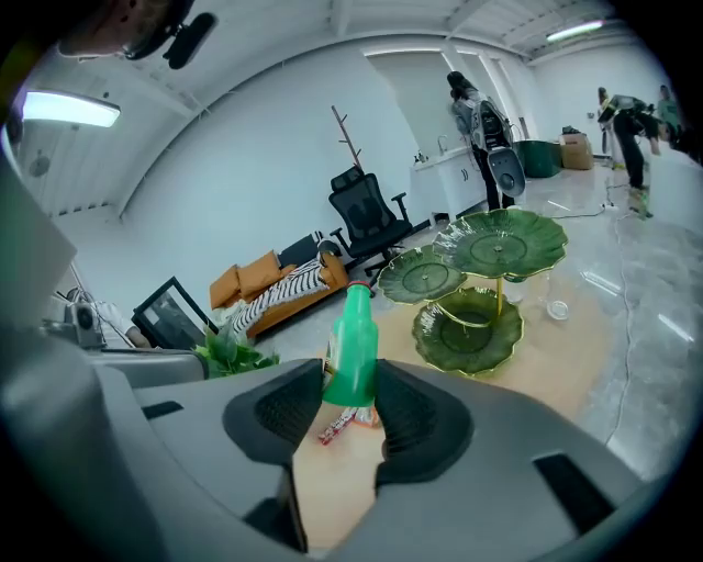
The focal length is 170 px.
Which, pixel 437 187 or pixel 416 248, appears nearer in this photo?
pixel 416 248

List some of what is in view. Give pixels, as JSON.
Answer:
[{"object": "tiered stand", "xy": [516, 236]}]

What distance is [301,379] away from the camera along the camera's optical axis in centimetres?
7.6

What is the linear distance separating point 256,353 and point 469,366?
410 millimetres

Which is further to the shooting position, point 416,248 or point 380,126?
point 380,126

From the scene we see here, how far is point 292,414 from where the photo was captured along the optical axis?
0.221 ft

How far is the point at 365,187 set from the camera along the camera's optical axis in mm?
1530

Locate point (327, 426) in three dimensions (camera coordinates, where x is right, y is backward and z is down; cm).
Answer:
(-5.1, -30.9, 34.3)

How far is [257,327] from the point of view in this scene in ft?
5.083

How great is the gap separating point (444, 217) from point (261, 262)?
2.416 metres

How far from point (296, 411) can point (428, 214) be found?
237.7 cm

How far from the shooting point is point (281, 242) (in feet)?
6.198

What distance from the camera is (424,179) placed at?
5.405 feet

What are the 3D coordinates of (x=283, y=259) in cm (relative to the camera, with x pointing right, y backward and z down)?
(-78.5, -189.2, -23.4)

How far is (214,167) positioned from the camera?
1387 mm

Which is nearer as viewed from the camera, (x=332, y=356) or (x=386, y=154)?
(x=332, y=356)

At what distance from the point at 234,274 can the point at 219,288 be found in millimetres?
298

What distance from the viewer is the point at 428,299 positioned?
267 mm
